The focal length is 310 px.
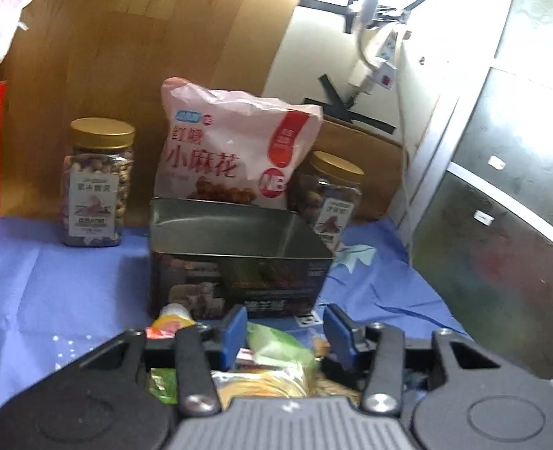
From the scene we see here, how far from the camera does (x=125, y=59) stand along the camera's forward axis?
334 mm

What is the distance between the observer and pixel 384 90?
1.745ft

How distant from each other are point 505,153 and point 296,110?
43.2 cm

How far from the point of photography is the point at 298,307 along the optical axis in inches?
14.16

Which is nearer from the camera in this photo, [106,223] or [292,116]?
[106,223]

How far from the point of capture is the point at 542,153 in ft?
1.332

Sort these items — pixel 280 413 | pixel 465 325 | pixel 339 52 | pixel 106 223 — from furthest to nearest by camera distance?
pixel 465 325
pixel 339 52
pixel 106 223
pixel 280 413

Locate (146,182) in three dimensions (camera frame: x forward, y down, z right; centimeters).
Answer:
(43.1, -6.6, -19.7)

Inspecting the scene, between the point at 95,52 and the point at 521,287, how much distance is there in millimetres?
798

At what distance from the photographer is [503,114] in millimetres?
475

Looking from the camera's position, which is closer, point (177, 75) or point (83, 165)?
point (83, 165)

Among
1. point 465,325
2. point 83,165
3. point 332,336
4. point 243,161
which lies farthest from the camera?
point 465,325

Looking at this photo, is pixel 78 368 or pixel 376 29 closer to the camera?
pixel 78 368

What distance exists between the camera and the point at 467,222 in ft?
1.803

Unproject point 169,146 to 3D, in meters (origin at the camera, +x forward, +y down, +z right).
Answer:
(0.386, -0.107, -0.145)

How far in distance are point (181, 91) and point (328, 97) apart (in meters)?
0.256

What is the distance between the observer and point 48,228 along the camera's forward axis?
342mm

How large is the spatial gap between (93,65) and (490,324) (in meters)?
0.812

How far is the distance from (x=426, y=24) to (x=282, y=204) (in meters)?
0.496

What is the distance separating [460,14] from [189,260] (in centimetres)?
76.9

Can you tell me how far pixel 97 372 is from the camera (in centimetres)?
6.2

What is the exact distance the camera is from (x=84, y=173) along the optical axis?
30.7 centimetres

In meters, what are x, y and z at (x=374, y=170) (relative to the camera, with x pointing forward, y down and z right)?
(0.608, -0.114, 0.203)
